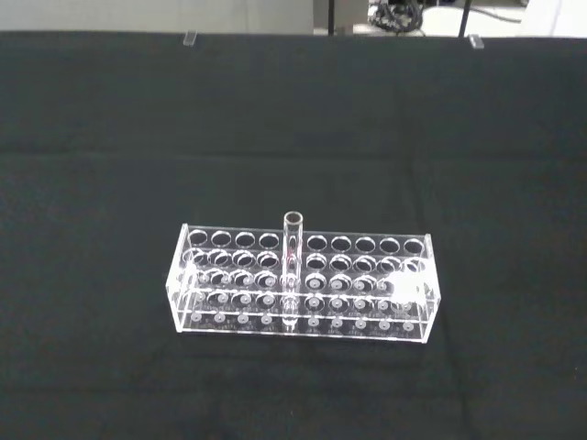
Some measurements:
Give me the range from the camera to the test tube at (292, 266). The range from the camera to the test tube at (292, 266) is 51.0 centimeters.
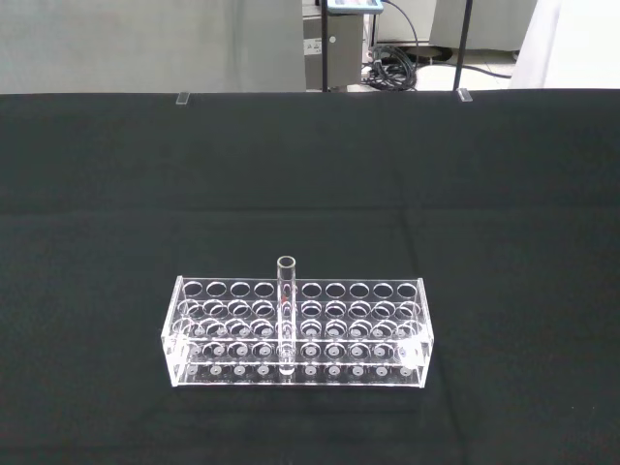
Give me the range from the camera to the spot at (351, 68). The range from the camera to the spot at (351, 68) is 220.7 centimeters.
